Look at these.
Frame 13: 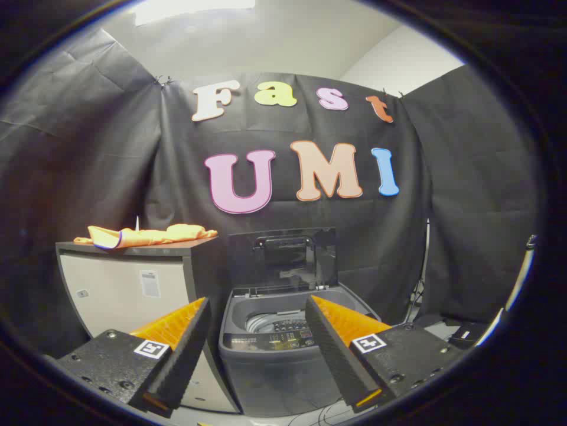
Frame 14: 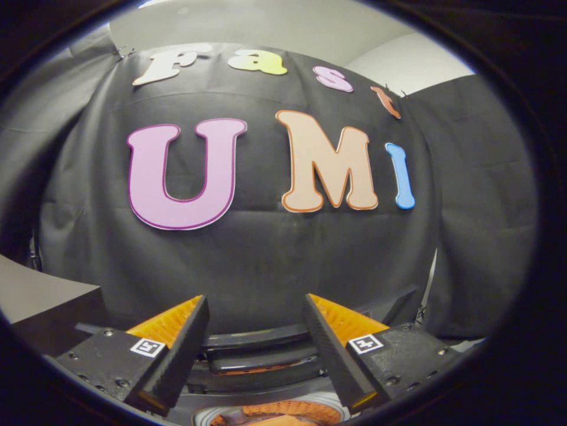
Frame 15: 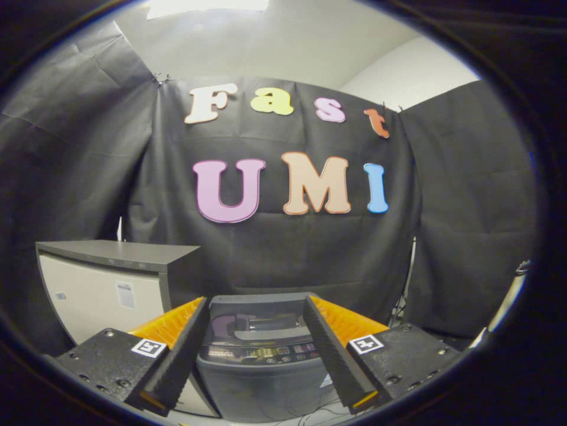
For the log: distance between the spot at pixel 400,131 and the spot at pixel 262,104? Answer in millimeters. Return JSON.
{"result_mm": 977}
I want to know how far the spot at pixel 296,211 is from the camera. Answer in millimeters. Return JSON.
{"result_mm": 797}
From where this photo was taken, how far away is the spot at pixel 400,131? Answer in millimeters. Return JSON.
{"result_mm": 1080}
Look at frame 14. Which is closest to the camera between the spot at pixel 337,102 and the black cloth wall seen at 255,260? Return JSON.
{"result": "black cloth wall seen at 255,260"}
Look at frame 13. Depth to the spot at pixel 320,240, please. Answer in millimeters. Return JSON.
{"result_mm": 599}
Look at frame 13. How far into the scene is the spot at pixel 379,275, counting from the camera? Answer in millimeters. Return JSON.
{"result_mm": 861}
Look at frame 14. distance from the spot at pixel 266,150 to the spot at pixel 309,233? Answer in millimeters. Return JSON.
{"result_mm": 257}
